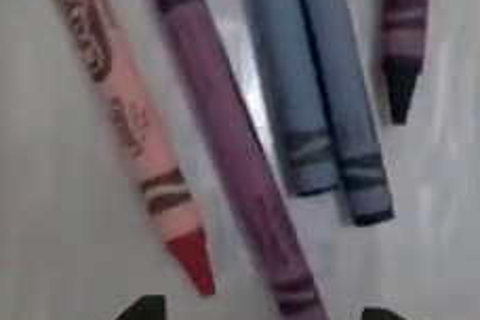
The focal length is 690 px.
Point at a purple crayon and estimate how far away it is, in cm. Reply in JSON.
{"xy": [234, 152], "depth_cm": 14.0}
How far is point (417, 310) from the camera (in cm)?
16.0
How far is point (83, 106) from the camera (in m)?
0.15
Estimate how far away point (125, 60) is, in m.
0.14
